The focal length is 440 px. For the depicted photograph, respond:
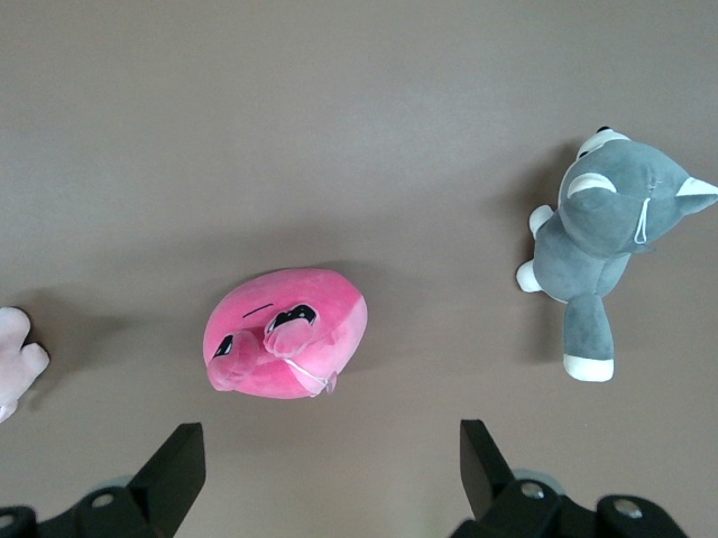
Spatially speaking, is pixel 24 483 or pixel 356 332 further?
pixel 24 483

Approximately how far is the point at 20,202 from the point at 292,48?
1.277ft

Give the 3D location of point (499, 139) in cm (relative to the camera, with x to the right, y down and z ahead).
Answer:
(17.1, -16.2, 53.4)

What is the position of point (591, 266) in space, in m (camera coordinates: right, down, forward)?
(0.251, -0.005, 0.470)

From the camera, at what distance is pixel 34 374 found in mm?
563

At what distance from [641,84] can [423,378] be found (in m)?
0.460

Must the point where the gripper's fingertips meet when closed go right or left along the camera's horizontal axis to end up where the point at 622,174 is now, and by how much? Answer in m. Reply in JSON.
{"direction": "right", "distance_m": 0.254}

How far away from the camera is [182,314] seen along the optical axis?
1.880 ft

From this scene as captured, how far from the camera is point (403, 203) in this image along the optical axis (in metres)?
0.549

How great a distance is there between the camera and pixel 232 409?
603 mm

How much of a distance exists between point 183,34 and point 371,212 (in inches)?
12.00

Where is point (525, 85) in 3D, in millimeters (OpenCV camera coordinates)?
(198, -224, 522)

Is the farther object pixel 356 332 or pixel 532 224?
pixel 532 224

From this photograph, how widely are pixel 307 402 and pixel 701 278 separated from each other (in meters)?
0.558

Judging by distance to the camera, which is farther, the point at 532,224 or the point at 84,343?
the point at 84,343

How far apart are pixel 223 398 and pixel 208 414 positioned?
0.034 meters

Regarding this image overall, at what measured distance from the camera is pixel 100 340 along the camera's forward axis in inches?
22.75

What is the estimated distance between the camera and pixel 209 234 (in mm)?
553

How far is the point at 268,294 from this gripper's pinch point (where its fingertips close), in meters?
0.301

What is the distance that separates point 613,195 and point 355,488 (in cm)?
51.3

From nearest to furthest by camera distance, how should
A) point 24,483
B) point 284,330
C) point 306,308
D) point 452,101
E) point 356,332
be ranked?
point 284,330
point 306,308
point 356,332
point 452,101
point 24,483

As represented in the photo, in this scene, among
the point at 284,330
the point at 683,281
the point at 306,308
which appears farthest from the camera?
the point at 683,281

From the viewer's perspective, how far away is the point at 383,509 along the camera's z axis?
0.640 meters

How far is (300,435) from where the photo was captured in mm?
612

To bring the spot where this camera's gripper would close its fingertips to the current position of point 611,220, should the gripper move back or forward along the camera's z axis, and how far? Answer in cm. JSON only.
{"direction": "forward", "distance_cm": 24.8}

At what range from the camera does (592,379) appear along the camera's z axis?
483mm

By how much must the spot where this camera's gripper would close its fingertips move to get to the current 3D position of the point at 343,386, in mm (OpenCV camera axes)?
(-14, 99, 435)
